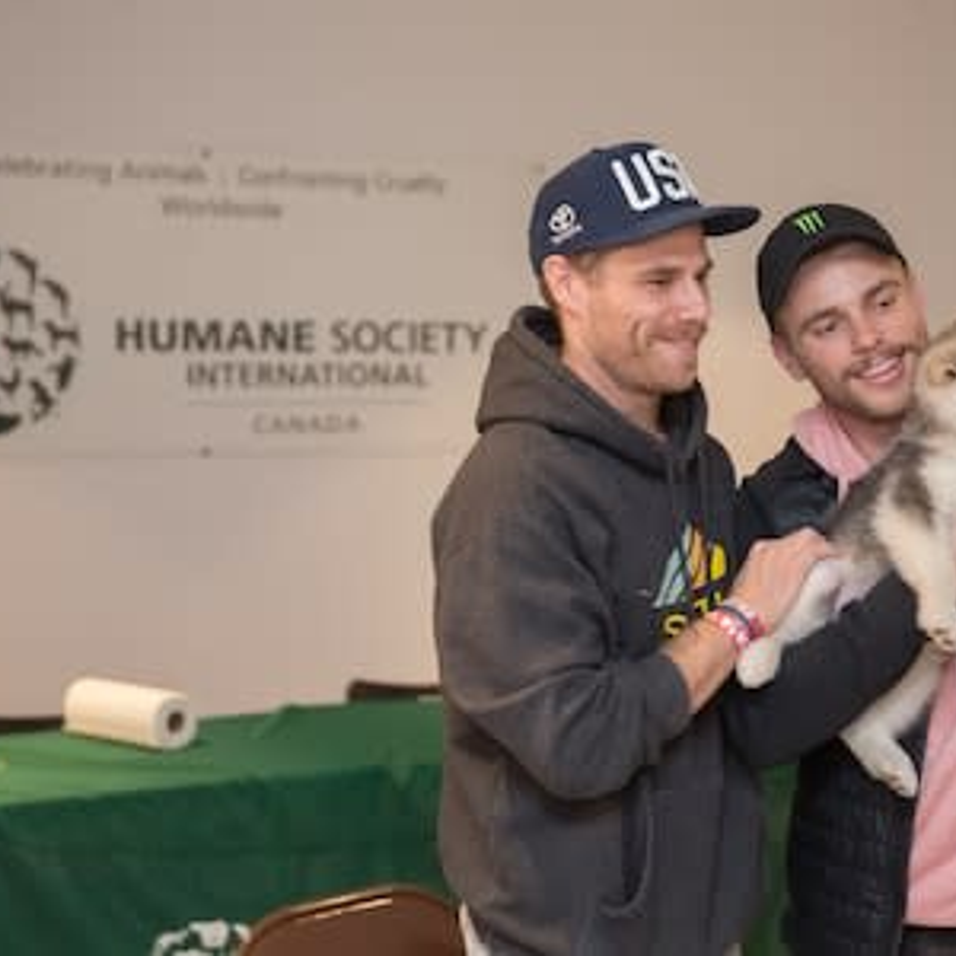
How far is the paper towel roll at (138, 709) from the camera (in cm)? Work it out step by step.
Edge pixels: (63, 701), (197, 725)
True size: about 28.5 cm
Size in the image = sqrt((197 - 63)^2 + (725 - 701)^2) = 136 px
Focal length: about 1450 px
Depth = focal length * true size / size in the image = 1450 * 28.5 / 136 = 303.9 cm
